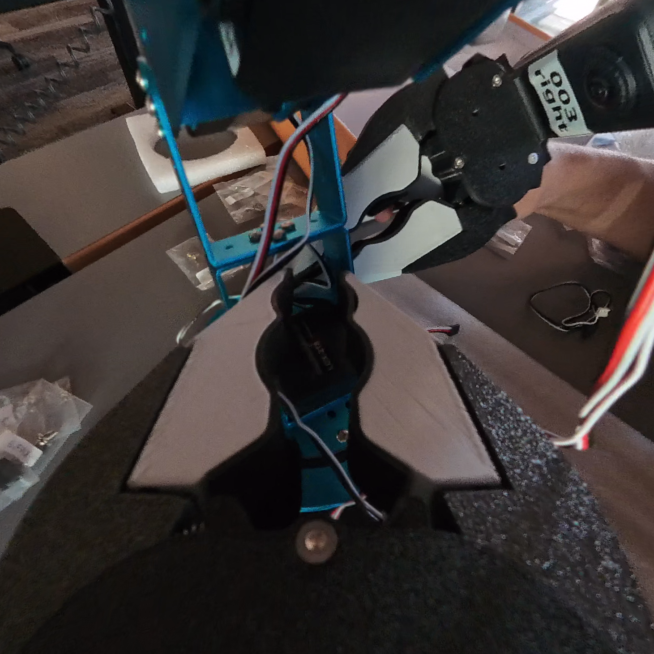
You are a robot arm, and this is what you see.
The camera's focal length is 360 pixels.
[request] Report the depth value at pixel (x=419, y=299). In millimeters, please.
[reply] About 310mm from the camera.
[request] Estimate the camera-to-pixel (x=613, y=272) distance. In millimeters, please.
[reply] Maybe 349mm.
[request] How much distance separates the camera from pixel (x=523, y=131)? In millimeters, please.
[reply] Depth: 183mm.
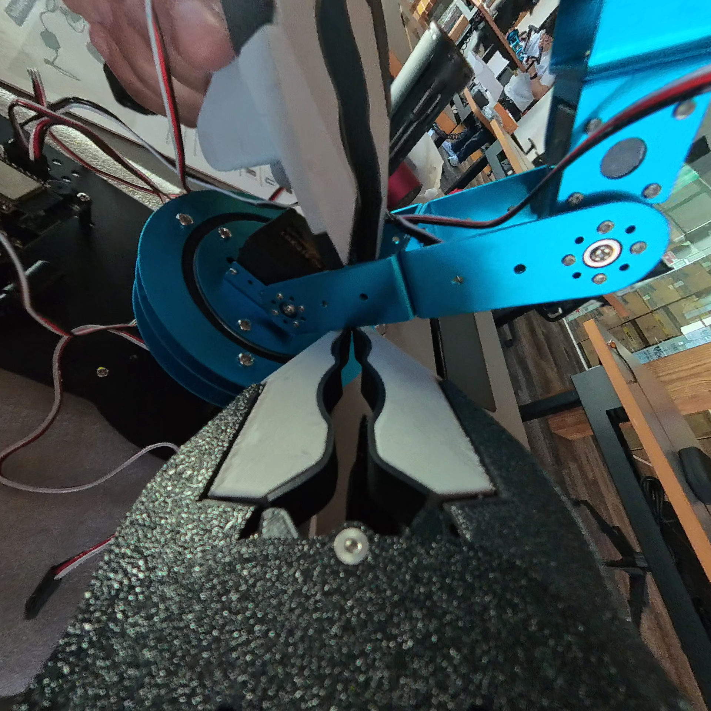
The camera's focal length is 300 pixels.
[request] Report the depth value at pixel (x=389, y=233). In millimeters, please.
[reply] About 120mm from the camera.
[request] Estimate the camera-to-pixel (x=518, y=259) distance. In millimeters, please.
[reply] Maybe 84mm.
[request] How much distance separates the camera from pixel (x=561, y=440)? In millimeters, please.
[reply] Depth: 2223mm.
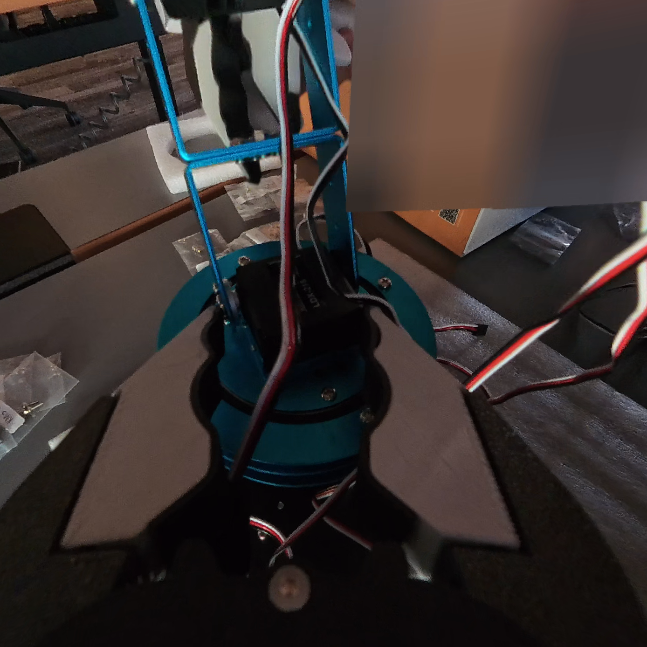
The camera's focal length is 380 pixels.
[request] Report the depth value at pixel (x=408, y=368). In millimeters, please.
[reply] About 102mm from the camera.
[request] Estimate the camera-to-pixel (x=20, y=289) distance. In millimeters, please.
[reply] Maybe 279mm.
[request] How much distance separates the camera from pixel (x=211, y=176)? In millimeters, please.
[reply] Depth: 373mm.
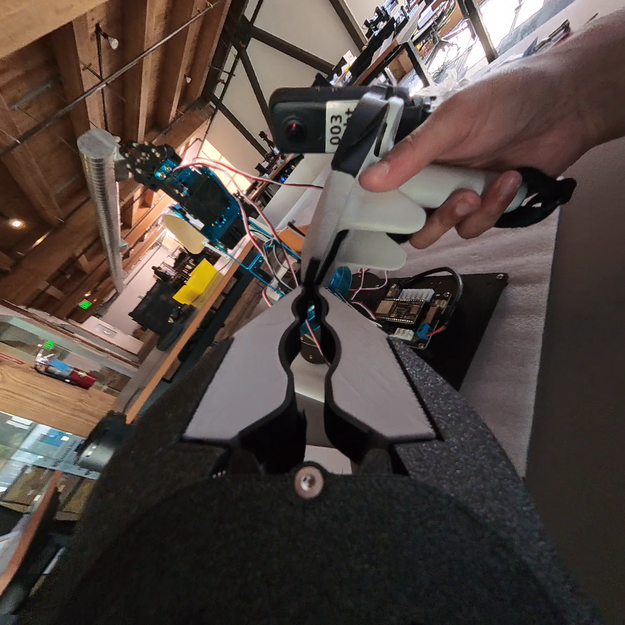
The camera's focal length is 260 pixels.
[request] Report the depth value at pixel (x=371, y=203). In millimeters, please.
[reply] About 150mm from the camera.
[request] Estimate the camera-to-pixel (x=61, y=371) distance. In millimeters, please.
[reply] Maybe 1979mm.
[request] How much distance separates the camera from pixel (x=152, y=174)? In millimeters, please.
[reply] Depth: 306mm.
